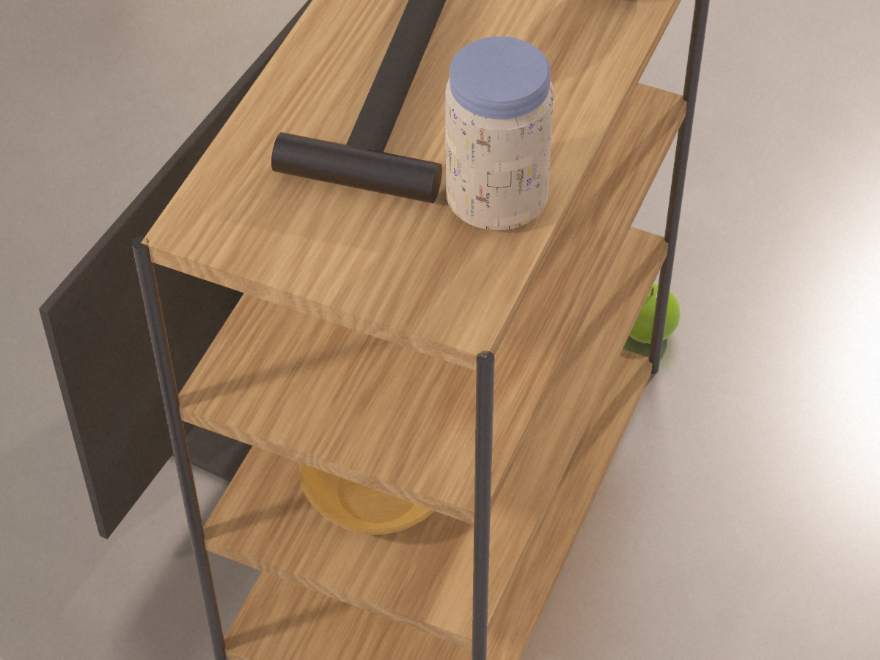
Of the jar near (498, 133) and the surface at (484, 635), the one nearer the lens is the jar near (498, 133).
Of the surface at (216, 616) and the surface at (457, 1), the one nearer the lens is the surface at (457, 1).
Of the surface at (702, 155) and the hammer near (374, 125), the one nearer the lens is the hammer near (374, 125).
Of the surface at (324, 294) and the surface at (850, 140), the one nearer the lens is the surface at (324, 294).
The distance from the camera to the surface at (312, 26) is 1.4 m.
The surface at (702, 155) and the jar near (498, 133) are 0.9 m apart.
